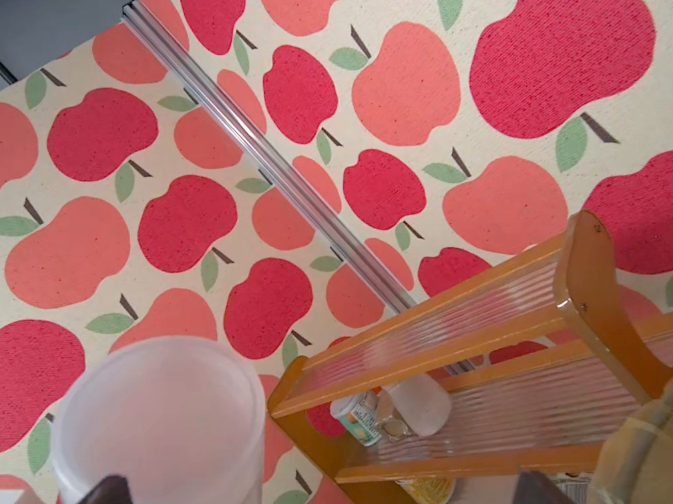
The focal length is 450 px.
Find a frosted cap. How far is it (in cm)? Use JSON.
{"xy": [159, 419], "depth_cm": 11.6}
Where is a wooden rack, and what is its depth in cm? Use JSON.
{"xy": [537, 411], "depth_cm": 47.3}
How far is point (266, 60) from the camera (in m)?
0.75
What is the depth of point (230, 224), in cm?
85.3
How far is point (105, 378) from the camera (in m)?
0.12
